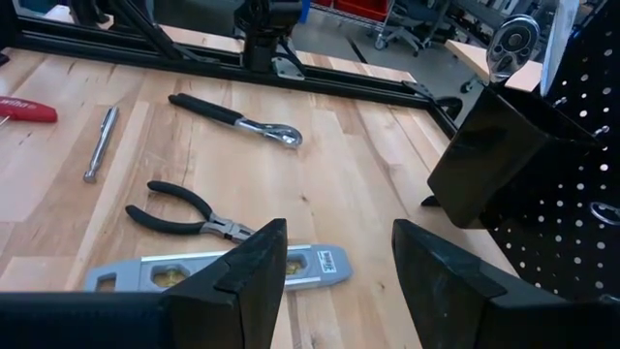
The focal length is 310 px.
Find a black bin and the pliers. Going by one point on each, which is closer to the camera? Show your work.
Black bin: pixel (515, 143), depth ≈ 27.4 cm
Pliers: pixel (218, 226), depth ≈ 31.2 cm
Comparison: 27.4 < 31.2
Closer: black bin
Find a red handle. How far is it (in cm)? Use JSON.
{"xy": [24, 111], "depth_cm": 35.1}
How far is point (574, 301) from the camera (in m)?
0.294
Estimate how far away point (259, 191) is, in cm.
37.1
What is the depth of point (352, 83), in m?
0.635
